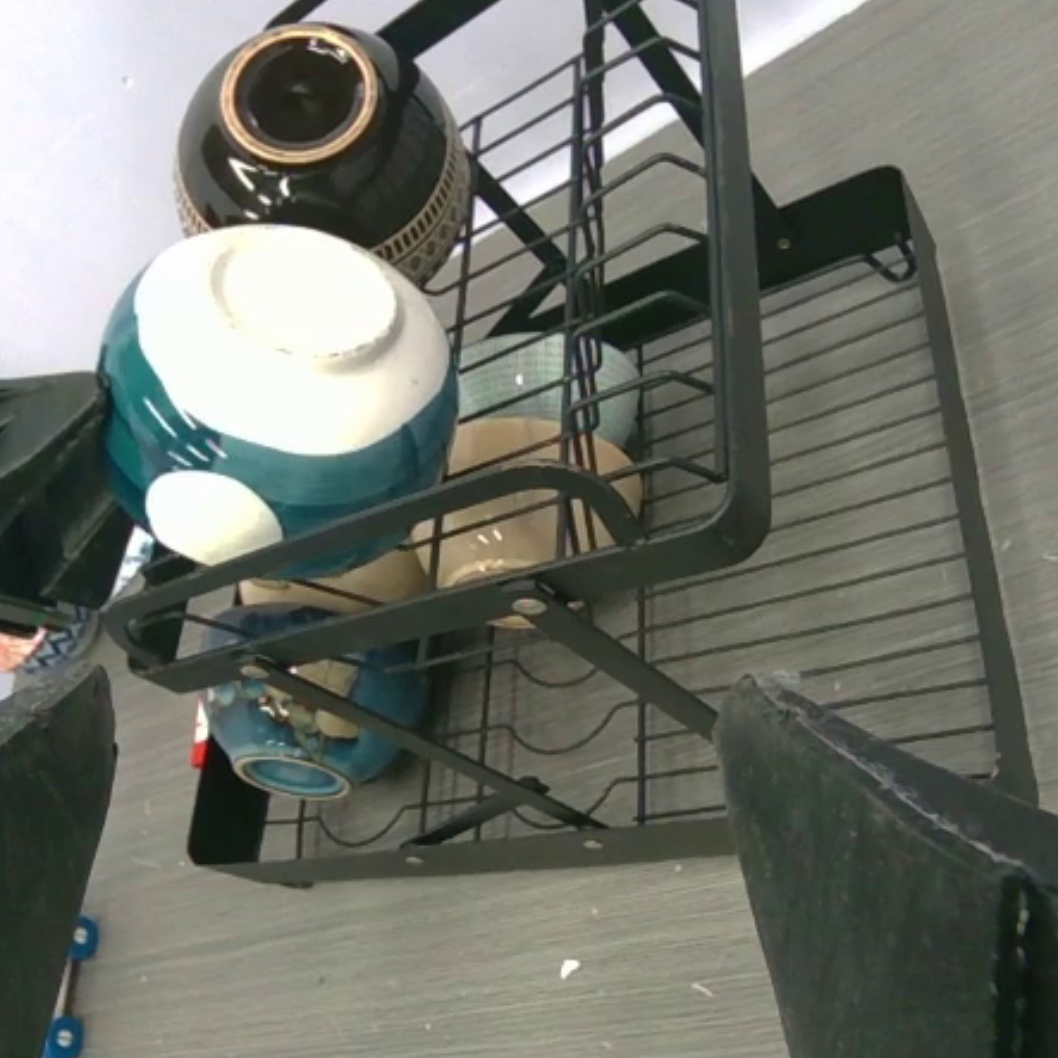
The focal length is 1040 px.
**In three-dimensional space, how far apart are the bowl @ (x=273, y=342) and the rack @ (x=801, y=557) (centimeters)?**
27.8 centimeters

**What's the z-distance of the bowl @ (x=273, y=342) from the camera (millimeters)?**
281 millimeters

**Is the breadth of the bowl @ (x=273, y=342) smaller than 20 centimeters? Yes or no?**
yes

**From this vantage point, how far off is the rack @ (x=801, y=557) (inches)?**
18.1 inches

